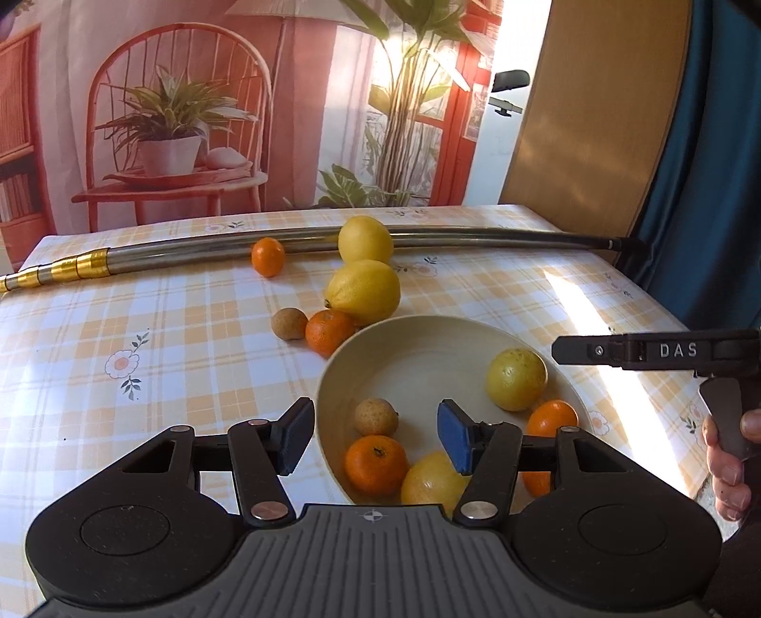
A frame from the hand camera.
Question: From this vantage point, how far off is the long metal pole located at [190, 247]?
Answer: 33.0 cm.

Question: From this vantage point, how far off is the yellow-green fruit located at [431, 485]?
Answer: 15.3 cm.

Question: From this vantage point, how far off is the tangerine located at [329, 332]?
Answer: 25.8 cm.

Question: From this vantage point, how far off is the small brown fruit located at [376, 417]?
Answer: 20.4 cm.

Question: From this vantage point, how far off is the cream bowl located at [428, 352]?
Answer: 28.3 cm.

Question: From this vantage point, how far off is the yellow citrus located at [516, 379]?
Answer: 23.1 cm.

